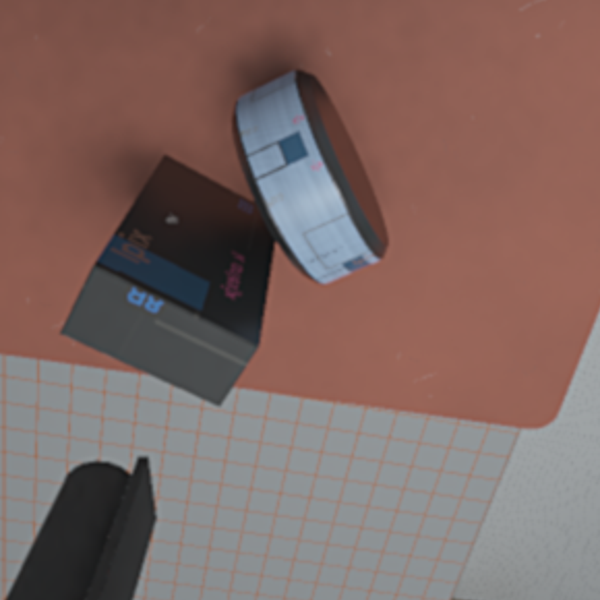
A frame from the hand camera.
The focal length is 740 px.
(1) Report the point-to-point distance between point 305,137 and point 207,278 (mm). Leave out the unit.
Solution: 63
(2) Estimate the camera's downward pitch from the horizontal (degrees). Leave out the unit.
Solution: 61
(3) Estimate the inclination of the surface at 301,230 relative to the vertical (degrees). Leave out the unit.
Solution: 86
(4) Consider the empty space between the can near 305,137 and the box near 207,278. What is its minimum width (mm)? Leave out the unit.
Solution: 13
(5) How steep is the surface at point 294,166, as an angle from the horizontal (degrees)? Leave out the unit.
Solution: 26
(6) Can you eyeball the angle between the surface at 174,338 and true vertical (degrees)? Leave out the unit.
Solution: 90
